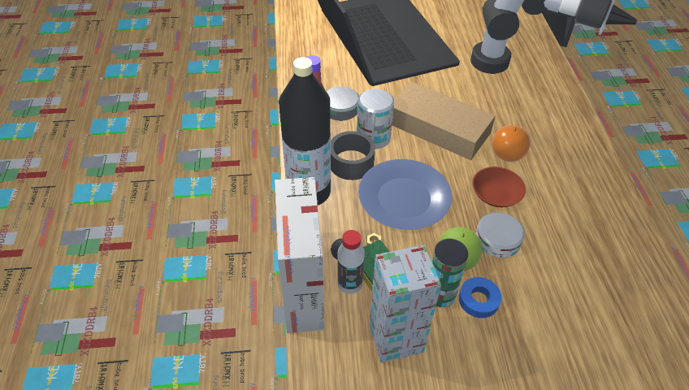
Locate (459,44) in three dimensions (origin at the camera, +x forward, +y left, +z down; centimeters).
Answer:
(152.5, -29.3, -38.4)

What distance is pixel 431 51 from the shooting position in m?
1.48

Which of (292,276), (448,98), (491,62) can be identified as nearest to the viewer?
(292,276)

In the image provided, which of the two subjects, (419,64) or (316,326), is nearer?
(316,326)

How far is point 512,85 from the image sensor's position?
1.42 meters

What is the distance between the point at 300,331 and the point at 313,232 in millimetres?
220

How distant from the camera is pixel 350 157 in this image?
4.129 ft

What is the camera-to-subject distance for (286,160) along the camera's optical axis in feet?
3.60

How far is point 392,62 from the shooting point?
1449mm

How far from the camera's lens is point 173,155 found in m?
2.13

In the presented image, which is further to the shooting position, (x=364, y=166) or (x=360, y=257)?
(x=364, y=166)

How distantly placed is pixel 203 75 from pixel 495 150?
153.3cm

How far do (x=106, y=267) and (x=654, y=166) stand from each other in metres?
1.88

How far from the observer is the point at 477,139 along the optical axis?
1.22 m

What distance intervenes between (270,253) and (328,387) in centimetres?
95.8

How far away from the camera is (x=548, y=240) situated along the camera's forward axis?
1124 millimetres

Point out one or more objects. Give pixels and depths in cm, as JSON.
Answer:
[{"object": "laptop", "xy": [387, 39], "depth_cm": 151.2}]

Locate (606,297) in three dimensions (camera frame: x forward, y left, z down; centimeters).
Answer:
(104.4, -45.8, 17.9)
